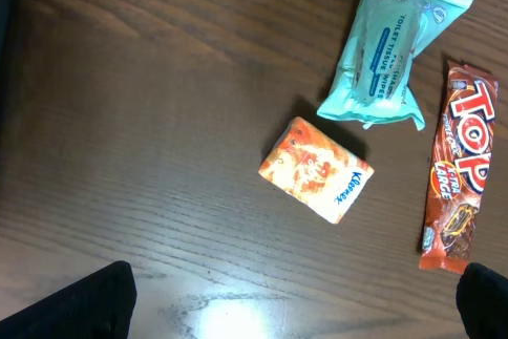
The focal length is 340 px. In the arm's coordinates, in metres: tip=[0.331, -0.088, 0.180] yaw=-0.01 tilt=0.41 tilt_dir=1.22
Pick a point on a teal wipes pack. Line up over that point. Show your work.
Teal wipes pack: pixel (409, 8)
Spot straight below the gripper: (260, 186)
Offset right in the image ≈ 0.104 m
Offset up in the image ≈ 0.134 m
Image right, in the arm's axes = (cos(yaw), sin(yaw)) = (cos(-0.01), sin(-0.01)) = (1.000, -0.010)
Image up, in the arm's axes = (-sin(yaw), cos(yaw)) = (0.010, 1.000)
Move = offset right × image right + offset up × image up = 0.104 × (1.000, -0.010) + 0.134 × (0.010, 1.000) = (0.105, 0.133) m
New position = tip + move = (0.331, -0.088) + (0.105, 0.133) = (0.436, 0.045) m
Length of the move = √(0.105² + 0.133²) = 0.169 m
Lined up already (within 0.02 m)? 0.169 ≥ 0.02, so no
